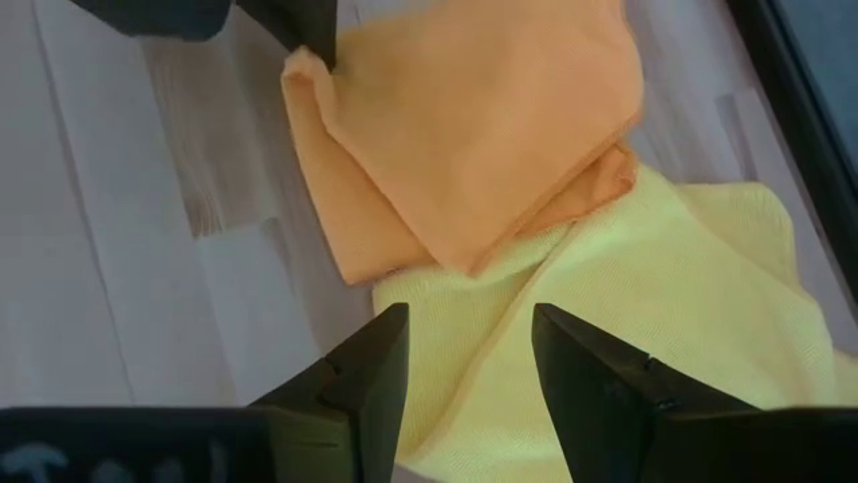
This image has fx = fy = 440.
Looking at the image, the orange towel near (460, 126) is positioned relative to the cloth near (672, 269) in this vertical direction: up.
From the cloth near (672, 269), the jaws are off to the left as seen in the photo.
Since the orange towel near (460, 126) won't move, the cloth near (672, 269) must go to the left in the image to meet it.
